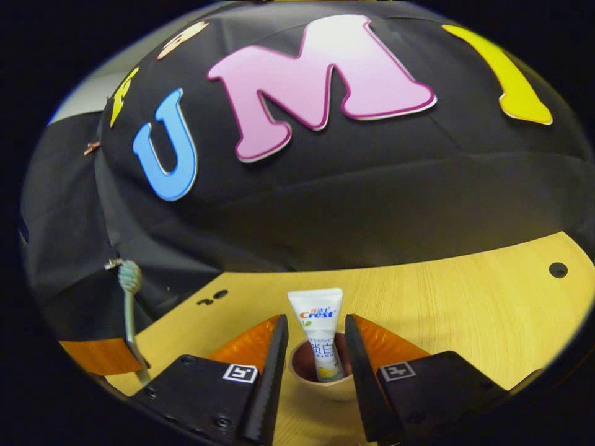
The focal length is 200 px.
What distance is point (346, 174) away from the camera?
0.317 meters

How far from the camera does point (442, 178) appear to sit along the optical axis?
0.829 feet

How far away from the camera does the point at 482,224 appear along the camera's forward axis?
0.253 m

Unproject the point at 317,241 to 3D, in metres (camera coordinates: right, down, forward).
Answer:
(0.042, 0.045, 0.427)

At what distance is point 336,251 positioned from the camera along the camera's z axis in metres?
0.424

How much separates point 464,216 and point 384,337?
1.035 feet

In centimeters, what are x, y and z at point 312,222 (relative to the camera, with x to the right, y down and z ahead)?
(2.9, -0.1, 40.0)

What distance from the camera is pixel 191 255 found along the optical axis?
0.674 m

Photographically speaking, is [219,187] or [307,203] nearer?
[307,203]

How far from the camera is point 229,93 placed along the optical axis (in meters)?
0.301

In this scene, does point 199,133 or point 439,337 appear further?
point 199,133

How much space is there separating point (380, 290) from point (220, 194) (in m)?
0.419

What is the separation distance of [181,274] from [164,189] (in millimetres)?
429

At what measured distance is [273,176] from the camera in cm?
36.8

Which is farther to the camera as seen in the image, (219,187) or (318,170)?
(219,187)

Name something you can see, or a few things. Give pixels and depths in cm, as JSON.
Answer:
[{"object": "desktop", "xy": [473, 297], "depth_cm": 20.1}]

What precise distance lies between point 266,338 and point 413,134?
33.5cm

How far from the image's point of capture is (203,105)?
33.1cm
